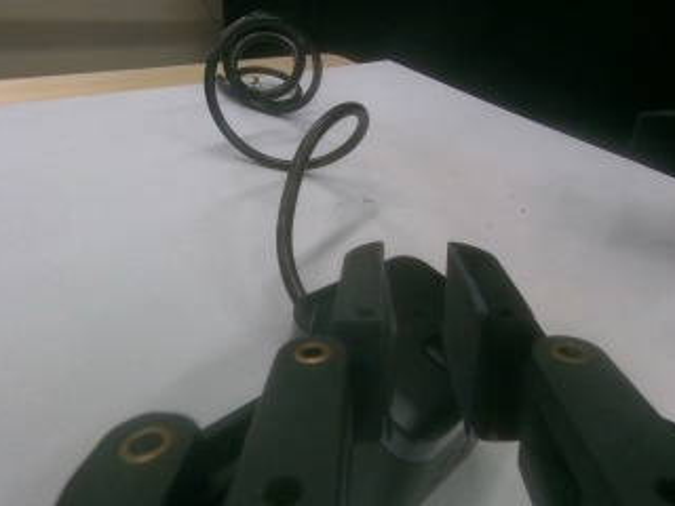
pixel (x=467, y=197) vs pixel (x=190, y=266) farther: pixel (x=467, y=197)
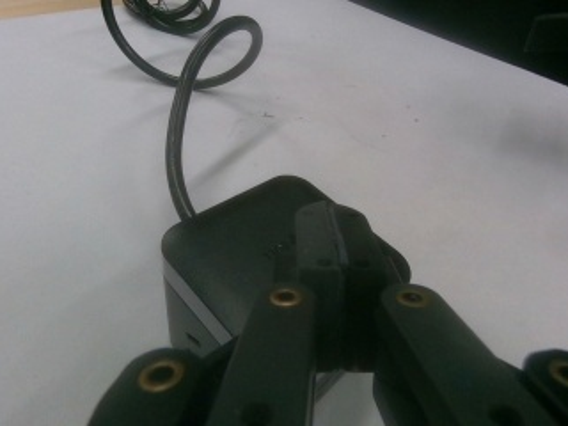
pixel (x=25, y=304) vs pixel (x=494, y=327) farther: pixel (x=494, y=327)
